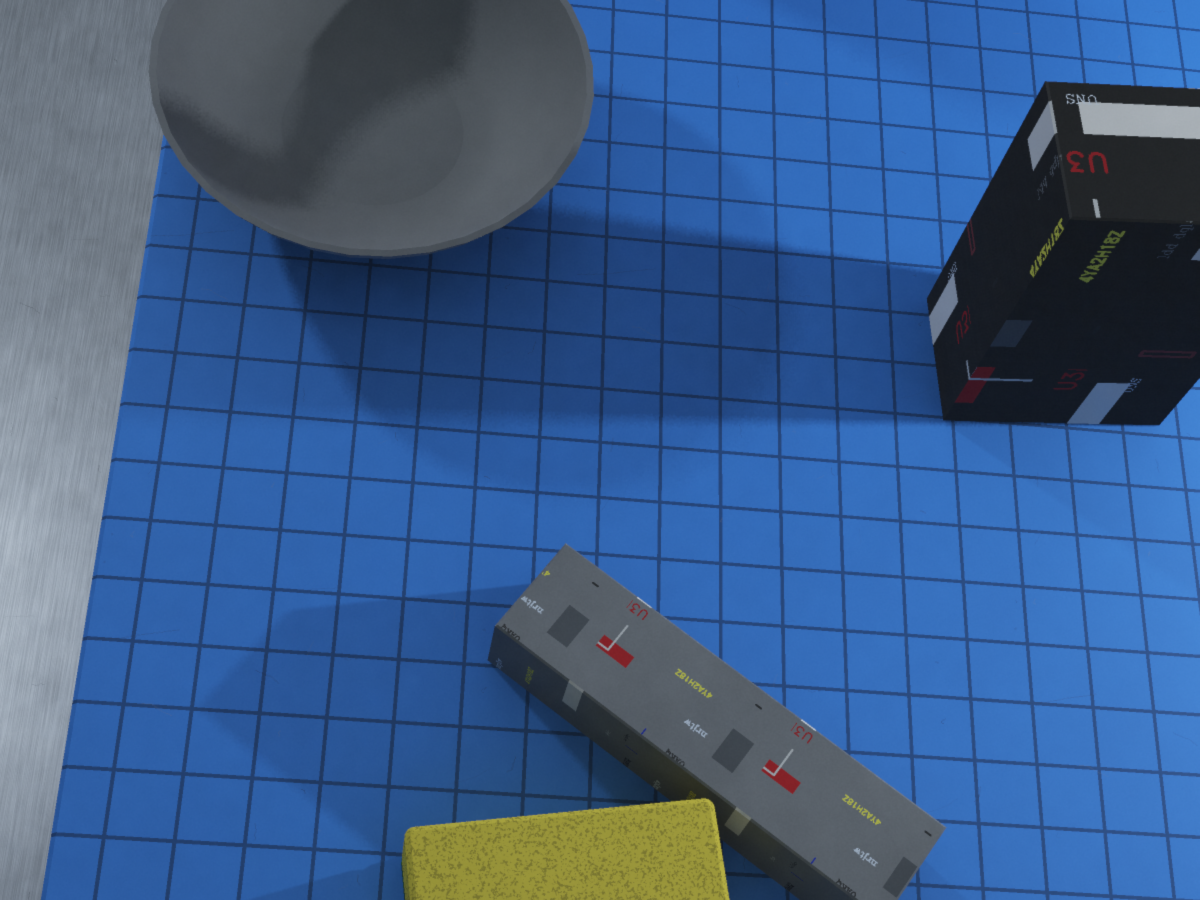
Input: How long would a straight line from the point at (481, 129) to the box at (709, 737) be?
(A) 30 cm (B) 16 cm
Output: A
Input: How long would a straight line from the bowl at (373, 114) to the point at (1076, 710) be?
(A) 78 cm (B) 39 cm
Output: B
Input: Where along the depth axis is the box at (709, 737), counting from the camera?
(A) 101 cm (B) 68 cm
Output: B
